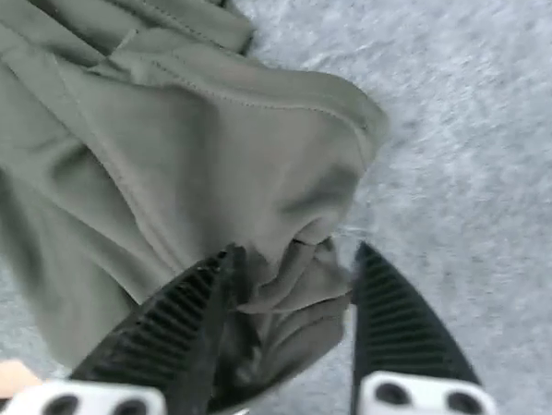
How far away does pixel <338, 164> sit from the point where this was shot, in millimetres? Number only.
179

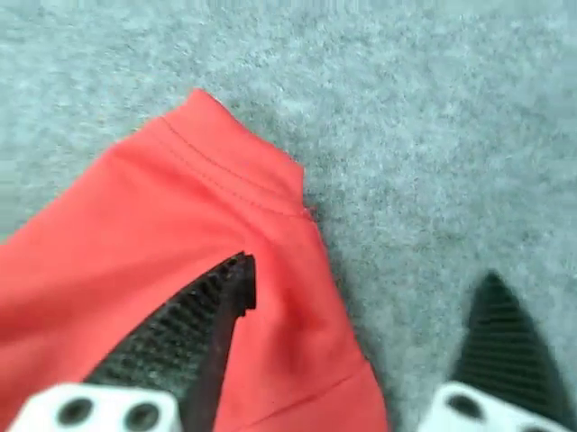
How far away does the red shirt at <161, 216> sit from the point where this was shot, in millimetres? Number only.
163

